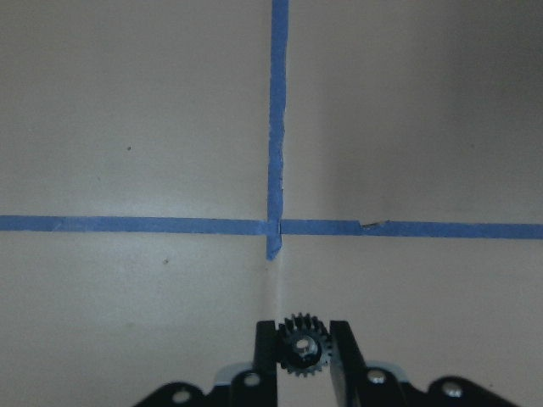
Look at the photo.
Input: the small black toothed bearing gear, width
(Unit: centimetres) Leave out the unit.
Output: 1.8
Input: For this image, determine the depth of the small black toothed bearing gear. (Unit: centimetres) Leave out the unit.
Output: 14.1
